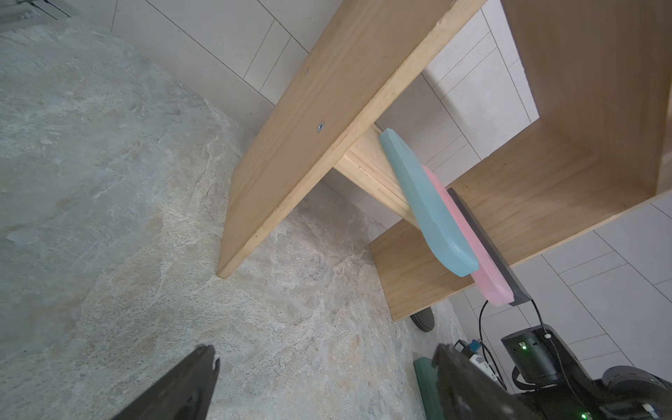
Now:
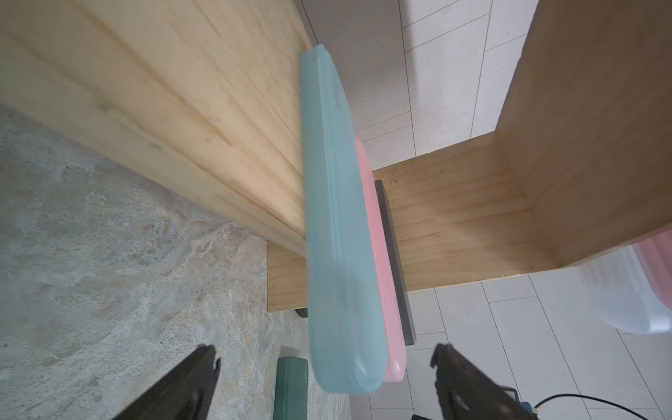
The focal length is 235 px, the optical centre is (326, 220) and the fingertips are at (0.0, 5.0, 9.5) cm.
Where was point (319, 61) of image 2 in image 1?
[389, 135]
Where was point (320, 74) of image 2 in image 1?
[392, 140]
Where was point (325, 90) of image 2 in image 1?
[398, 145]
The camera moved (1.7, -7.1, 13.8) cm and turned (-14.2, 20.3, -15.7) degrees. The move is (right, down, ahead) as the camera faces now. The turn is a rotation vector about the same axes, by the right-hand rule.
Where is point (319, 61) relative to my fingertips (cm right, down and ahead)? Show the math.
Same point in image 1: (389, 135)
Lens distortion: small, but non-square pixels can throw off triangulation
Depth ≈ 16.4 cm
Right of the camera ≈ -0.5 cm
Down from the camera ≈ -10.4 cm
Offset = (right, down, depth) - fingertips = (-0.5, -10.4, 16.4) - (0.0, 5.0, 9.5) = (-0.5, -15.4, 6.9) cm
Would closing now pinch that exact spot? no
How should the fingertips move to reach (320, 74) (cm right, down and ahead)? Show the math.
Same point in image 1: (392, 140)
Lens distortion: small, but non-square pixels can throw off triangulation
Depth ≈ 15.8 cm
Right of the camera ≈ -0.4 cm
Down from the camera ≈ -9.2 cm
Offset = (right, down, depth) - fingertips = (-0.4, -9.2, 15.8) - (0.0, 5.0, 9.5) = (-0.4, -14.2, 6.3) cm
Would closing now pinch that exact spot? no
